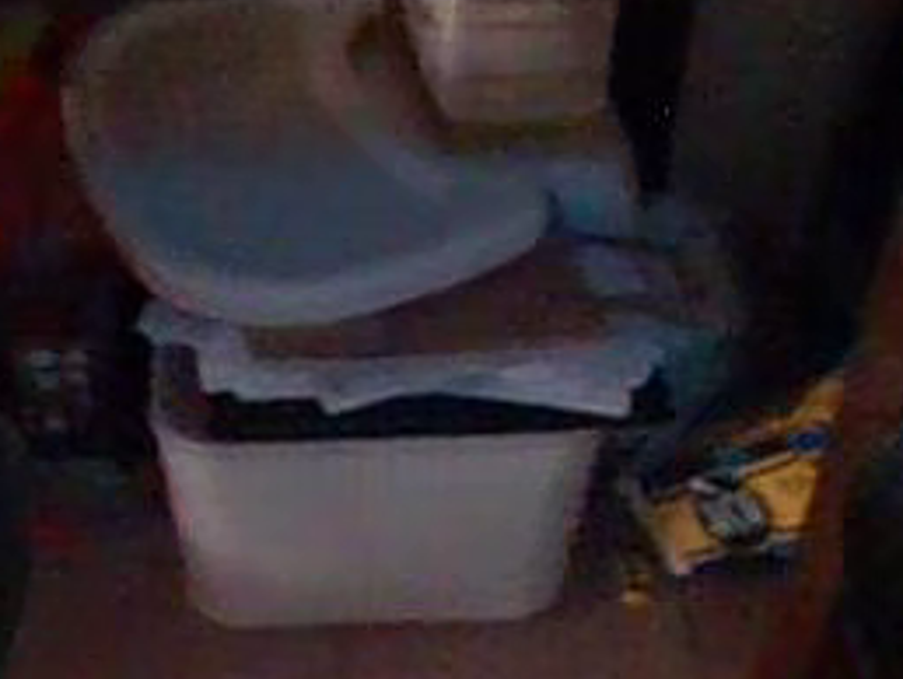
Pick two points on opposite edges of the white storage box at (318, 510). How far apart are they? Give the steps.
Real size: about 29.1 cm
Edges: (166, 482), (565, 556)
Size in the image = sqrt((565 - 166)^2 + (556 - 482)^2) = 406 px
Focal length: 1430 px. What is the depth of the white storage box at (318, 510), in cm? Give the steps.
Depth = focal length * real size / size in the image = 1430 * 29.1 / 406 = 102.5 cm
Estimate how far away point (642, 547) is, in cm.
112.5
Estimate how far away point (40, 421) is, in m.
1.135
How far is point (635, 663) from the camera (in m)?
1.040
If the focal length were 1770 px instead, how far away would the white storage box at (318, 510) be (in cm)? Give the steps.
Depth = focal length * real size / size in the image = 1770 * 29.1 / 406 = 126.9 cm
